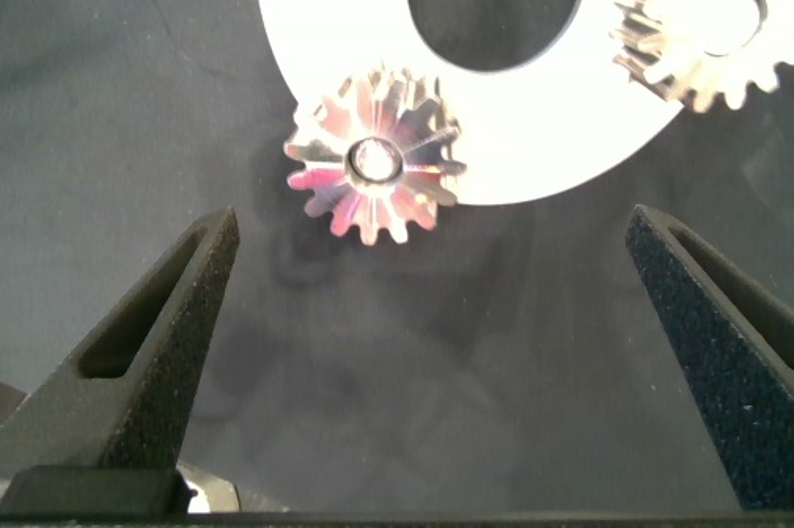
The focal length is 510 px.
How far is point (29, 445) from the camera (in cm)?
6.5
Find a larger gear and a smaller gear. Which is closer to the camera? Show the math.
Larger gear: pixel (374, 159), depth ≈ 14.0 cm
Smaller gear: pixel (725, 25), depth ≈ 11.9 cm
Compare the depths: 11.9 < 14.0
Closer: smaller gear
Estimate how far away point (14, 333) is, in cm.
24.2
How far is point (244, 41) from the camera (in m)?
0.164
